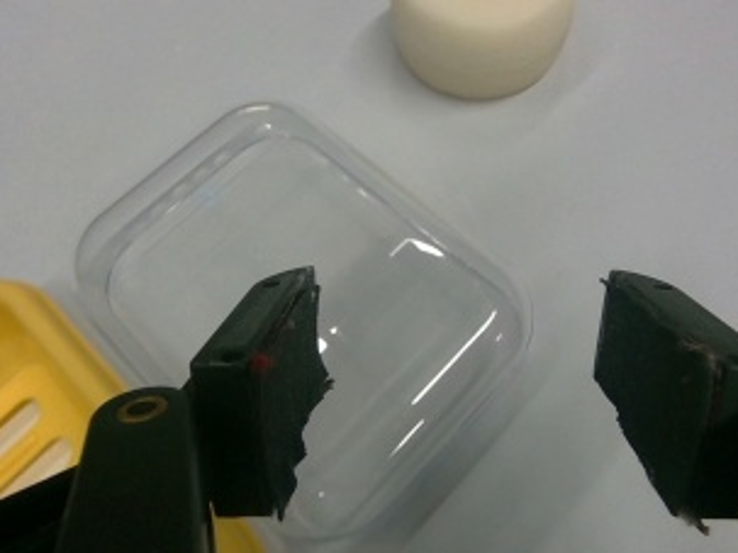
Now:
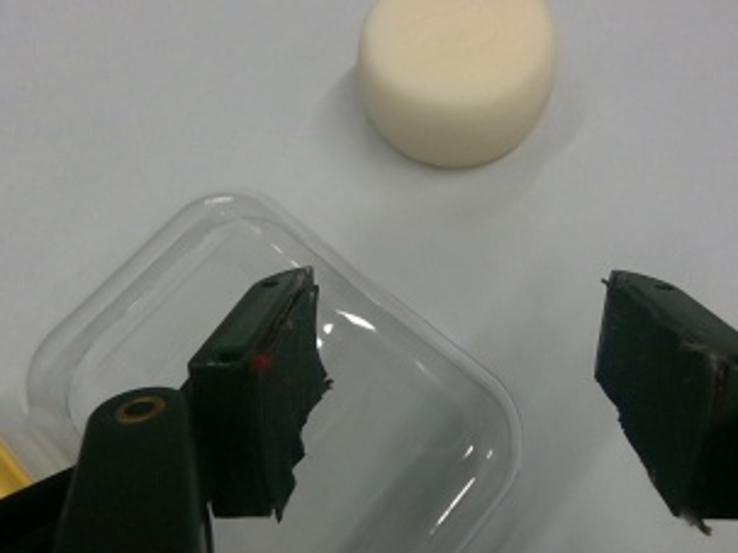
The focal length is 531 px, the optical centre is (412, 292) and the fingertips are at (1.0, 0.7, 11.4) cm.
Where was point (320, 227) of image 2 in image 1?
[352, 141]
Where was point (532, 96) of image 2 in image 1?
[548, 32]
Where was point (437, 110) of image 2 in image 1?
[462, 34]
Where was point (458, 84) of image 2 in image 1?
[482, 11]
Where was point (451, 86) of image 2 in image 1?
[476, 12]
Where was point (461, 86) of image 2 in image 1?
[485, 13]
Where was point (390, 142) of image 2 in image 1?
[417, 70]
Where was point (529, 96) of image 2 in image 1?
[546, 31]
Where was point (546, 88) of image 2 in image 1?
[563, 29]
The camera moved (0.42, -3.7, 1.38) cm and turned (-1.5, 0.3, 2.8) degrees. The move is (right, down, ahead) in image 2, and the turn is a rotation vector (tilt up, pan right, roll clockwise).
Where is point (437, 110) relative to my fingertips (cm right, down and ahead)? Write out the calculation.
Same point in image 1: (462, 34)
Lens distortion: small
With the camera's turn undone = (462, 34) rotated by (1.5, -0.3, -2.8) degrees = (447, 15)
Shift in y = 15 − 110 = -95 px
Pixels from centre = 15 − 292 = -277 px
Depth = (focal length × move down − pixels from centre × move ahead) ÷ shift = (531 × (-3.7) − (-277) × 1.38) ÷ (-95) = (-1964.7 − (-382.26)) ÷ (-95) = -1582.44 ÷ (-95) = 16.7 cm
Right of the camera = (x − centre x) × depth ÷ focal length = (437 − 412) × 16.7 ÷ 531 = 0.8 cm
Down from the camera = (y − centre y) × depth ÷ focal length = (110 − 292) × 16.7 ÷ 531 = -5.7 cm
Offset = (right, down, depth) − fingertips = (0.8, -5.7, 16.7) − (1.0, 0.7, 11.4) = (-0.2, -6.4, 5.3) cm
Would closing now pinch that exact spot? no
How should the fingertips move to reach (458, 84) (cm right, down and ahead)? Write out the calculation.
Same point in image 1: (482, 11)
Lens distortion: small
With the camera's turn undone = (482, 11) rotated by (1.5, -0.3, -2.8) degrees = (466, -10)
Shift in y = -10 − 84 = -94 px
Pixels from centre = -10 − 292 = -302 px
Depth = (focal length × move down − pixels from centre × move ahead) ÷ shift = (531 × (-3.7) − (-302) × 1.38) ÷ (-94) = (-1964.7 − (-416.76)) ÷ (-94) = -1547.94 ÷ (-94) = 16.5 cm
Right of the camera = (x − centre x) × depth ÷ focal length = (458 − 412) × 16.5 ÷ 531 = 1.4 cm
Down from the camera = (y − centre y) × depth ÷ focal length = (84 − 292) × 16.5 ÷ 531 = -6.5 cm
Offset = (right, down, depth) − fingertips = (1.4, -6.5, 16.5) − (1.0, 0.7, 11.4) = (0.4, -7.2, 5.1) cm
Would closing now pinch that exact spot? no
